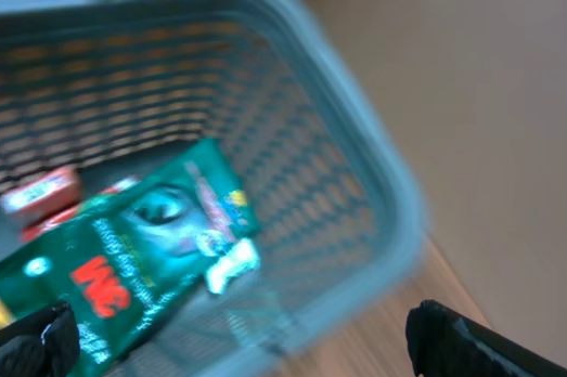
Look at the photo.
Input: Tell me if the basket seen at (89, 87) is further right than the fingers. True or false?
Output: false
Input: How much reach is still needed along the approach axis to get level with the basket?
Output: around 26.6 cm
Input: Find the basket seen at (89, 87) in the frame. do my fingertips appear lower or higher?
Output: lower
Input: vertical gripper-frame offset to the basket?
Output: up: 2.0 cm
